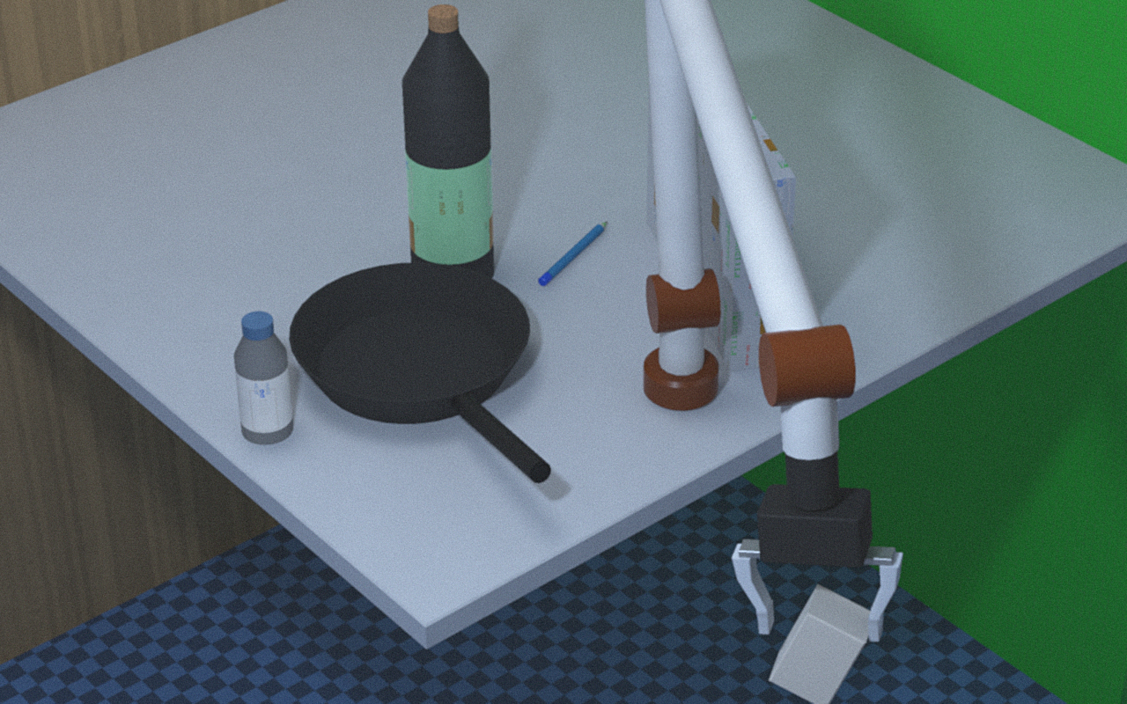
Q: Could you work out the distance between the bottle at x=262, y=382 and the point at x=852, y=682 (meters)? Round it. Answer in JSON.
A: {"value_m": 1.2}
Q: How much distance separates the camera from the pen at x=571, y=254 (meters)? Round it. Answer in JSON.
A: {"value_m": 2.7}
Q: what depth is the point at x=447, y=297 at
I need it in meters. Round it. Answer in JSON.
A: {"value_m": 2.6}
